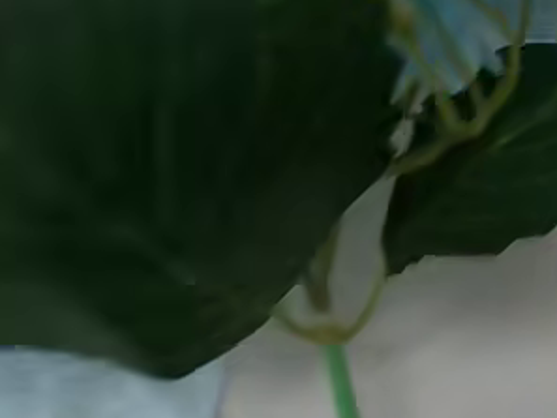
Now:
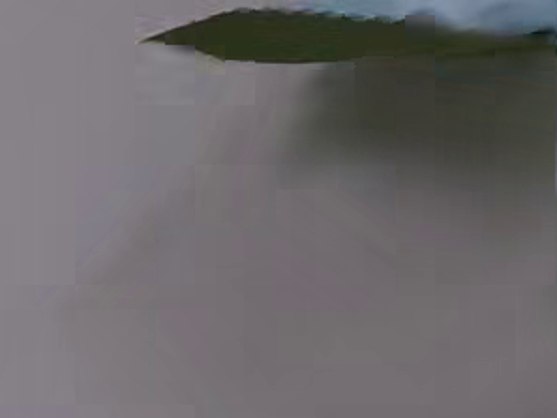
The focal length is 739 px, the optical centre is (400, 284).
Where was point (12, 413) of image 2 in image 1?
out of view
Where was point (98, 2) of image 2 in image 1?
out of view
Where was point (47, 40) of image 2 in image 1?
out of view
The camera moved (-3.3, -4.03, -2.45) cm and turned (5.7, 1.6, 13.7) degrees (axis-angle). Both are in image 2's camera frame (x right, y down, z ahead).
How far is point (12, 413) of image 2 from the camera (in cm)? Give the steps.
In image 1: out of view, so can't triangulate
Depth by eye ≈ 17.4 cm
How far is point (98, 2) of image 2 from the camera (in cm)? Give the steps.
In image 1: out of view, so can't triangulate
Depth by eye ≈ 17.8 cm
